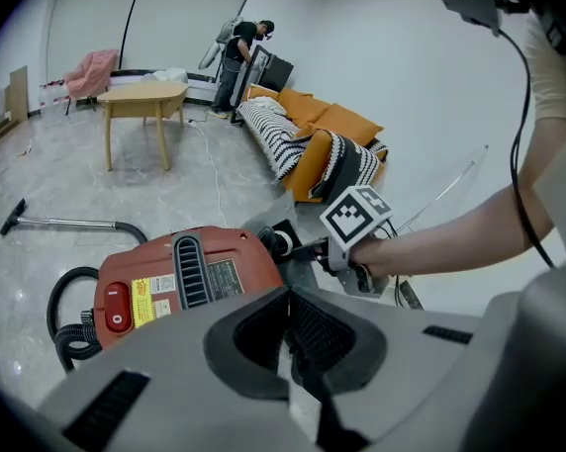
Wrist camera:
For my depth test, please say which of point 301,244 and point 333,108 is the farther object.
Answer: Point 333,108.
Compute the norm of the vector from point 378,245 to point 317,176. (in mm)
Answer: Approximately 604 millimeters.
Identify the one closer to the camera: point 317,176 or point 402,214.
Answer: Point 317,176.
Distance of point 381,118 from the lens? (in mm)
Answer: Approximately 891 millimeters.
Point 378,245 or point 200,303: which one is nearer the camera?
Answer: Point 200,303.
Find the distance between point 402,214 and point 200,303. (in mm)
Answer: Approximately 1232 millimeters.
